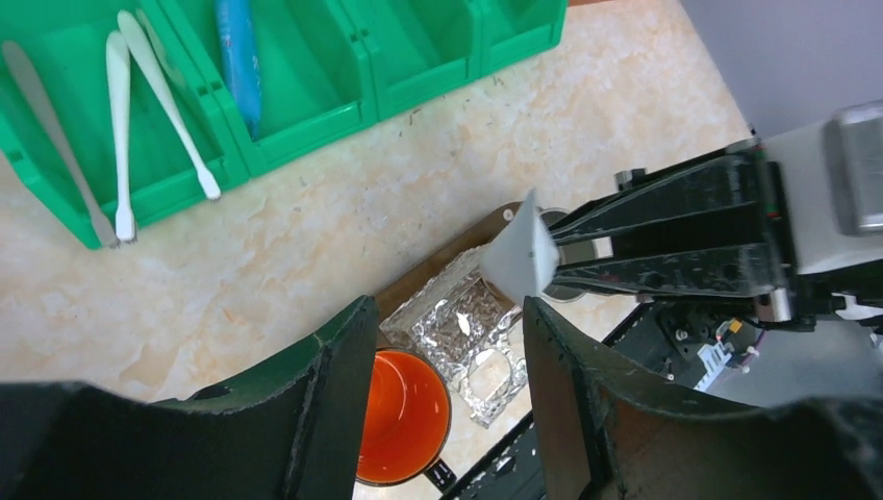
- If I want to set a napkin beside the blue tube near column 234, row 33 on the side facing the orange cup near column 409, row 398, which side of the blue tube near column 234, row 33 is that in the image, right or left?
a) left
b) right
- b
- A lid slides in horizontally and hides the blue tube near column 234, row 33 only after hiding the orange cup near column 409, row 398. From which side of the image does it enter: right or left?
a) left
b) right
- b
